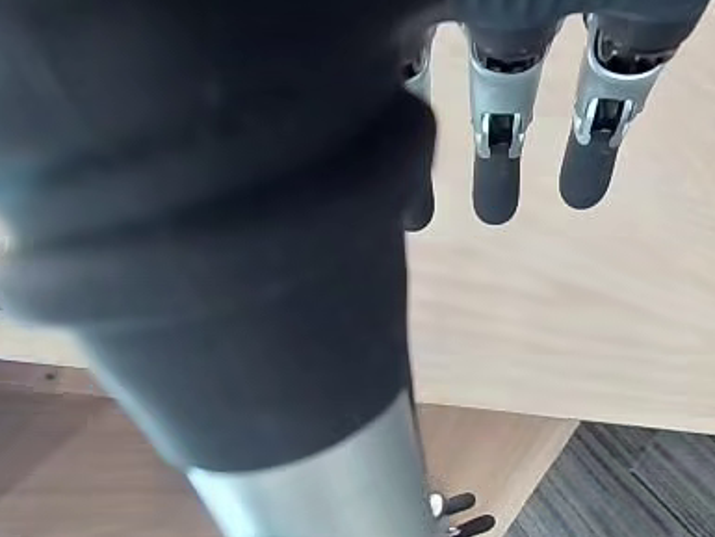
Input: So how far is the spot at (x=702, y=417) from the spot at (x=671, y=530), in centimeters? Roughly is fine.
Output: about 30 centimeters
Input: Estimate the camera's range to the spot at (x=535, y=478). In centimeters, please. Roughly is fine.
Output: about 85 centimeters
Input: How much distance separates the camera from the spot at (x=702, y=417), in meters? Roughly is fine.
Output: about 0.49 meters
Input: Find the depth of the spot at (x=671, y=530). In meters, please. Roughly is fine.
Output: about 0.68 meters
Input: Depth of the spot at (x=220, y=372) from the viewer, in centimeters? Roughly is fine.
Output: about 9 centimeters
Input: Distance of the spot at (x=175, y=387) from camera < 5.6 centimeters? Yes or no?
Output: no
